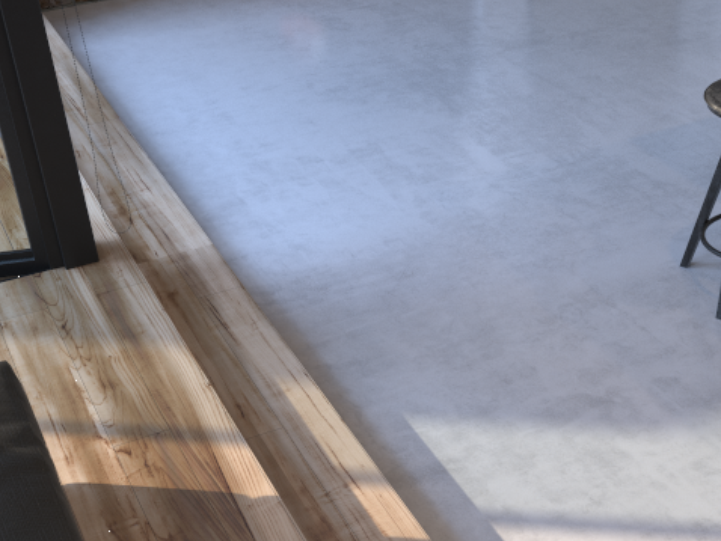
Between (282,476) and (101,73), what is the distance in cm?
326

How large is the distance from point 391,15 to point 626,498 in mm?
3713

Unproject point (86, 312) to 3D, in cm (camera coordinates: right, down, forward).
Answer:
(-76, 12, 385)

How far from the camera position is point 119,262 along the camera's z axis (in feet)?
13.4

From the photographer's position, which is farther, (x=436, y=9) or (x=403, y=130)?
(x=436, y=9)

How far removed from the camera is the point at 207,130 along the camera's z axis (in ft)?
17.8

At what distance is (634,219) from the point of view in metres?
4.47

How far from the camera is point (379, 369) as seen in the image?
3819mm

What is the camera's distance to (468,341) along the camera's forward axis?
3906 millimetres

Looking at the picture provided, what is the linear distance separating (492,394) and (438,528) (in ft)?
1.87

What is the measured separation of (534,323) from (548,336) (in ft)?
0.28

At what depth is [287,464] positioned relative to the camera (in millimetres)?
3311

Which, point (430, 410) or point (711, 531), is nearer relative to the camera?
point (711, 531)

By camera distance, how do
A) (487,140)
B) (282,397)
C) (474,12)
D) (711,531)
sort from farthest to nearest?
1. (474,12)
2. (487,140)
3. (282,397)
4. (711,531)

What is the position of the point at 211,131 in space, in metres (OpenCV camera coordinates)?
(-0.58, -0.54, 5.41)

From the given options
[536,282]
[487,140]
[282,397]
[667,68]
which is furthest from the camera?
[667,68]

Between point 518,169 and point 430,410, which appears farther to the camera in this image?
point 518,169

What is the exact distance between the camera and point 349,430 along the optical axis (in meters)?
3.41

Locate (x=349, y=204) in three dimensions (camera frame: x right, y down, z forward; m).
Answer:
(-0.04, -0.23, 4.75)

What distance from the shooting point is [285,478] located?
3.26 m

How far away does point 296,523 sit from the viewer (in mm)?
3111

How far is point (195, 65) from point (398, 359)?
104 inches

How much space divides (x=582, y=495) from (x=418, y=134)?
2271 millimetres
